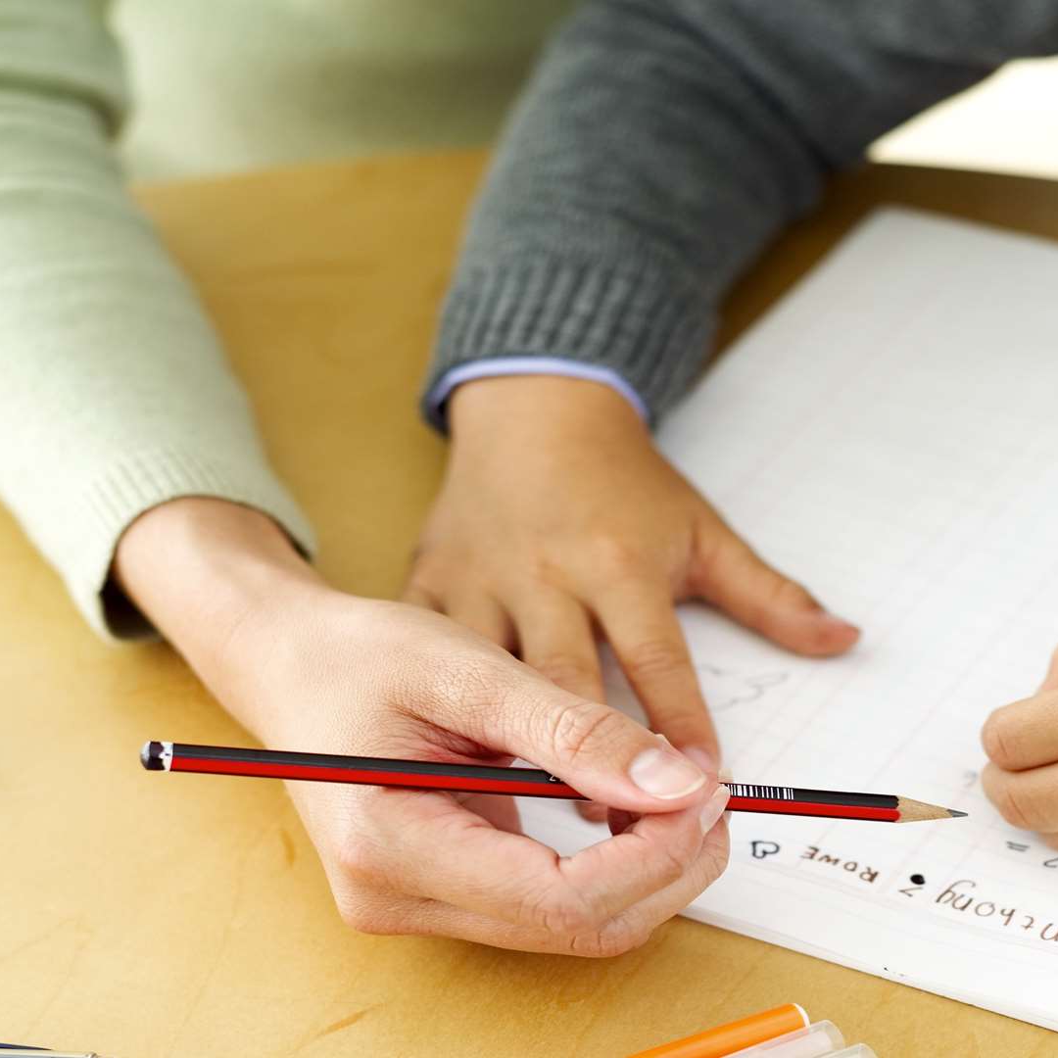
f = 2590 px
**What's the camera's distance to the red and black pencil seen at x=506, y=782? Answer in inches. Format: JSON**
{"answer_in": 21.4}

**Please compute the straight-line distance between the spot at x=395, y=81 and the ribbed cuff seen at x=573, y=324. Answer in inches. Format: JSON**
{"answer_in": 10.5}

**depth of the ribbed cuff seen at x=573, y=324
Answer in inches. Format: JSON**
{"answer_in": 28.0}

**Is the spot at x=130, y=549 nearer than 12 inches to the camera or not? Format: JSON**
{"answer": false}

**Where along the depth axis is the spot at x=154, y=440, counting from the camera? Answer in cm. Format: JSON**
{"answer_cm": 65.7}

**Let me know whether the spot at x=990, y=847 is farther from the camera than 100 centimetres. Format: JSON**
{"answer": false}

